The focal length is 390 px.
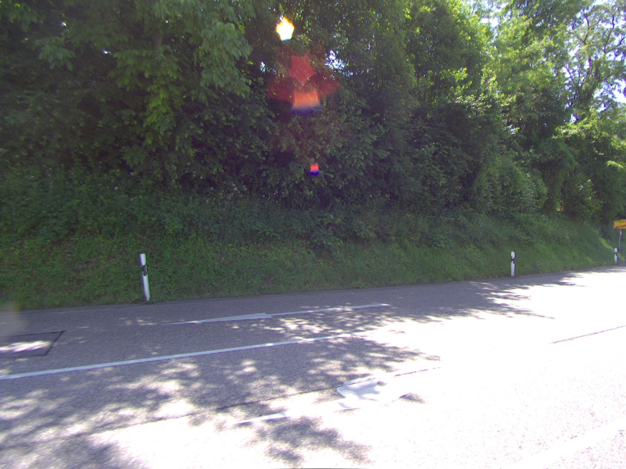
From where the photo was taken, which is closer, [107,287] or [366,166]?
[107,287]

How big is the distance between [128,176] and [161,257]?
10.8 feet

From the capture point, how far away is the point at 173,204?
11226mm

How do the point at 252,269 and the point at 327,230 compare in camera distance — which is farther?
the point at 327,230

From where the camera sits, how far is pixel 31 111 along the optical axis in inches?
420

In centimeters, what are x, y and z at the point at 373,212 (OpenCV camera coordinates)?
(240, -84, 1522)

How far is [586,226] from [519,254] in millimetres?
14764

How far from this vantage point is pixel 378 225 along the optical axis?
49.6 ft

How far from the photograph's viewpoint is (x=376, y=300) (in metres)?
8.31

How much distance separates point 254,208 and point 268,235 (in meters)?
1.06

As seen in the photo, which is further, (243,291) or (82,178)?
(82,178)

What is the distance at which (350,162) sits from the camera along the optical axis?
1449 centimetres

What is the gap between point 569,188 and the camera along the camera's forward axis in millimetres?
29779

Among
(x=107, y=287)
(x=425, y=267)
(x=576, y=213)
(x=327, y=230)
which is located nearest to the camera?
(x=107, y=287)

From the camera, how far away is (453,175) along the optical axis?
1814 cm

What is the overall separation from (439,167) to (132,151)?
12.2m

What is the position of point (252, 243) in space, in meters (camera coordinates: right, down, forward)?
(-1.89, 0.26, 12.05)

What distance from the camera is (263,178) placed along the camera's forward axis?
14389mm

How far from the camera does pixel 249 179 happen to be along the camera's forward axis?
49.3ft

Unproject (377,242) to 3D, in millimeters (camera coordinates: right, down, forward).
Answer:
(2459, 294, 14636)

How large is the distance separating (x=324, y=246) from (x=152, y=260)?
5449 mm

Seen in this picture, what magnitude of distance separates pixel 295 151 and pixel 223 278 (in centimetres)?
526

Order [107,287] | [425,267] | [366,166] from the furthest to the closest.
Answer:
[366,166], [425,267], [107,287]
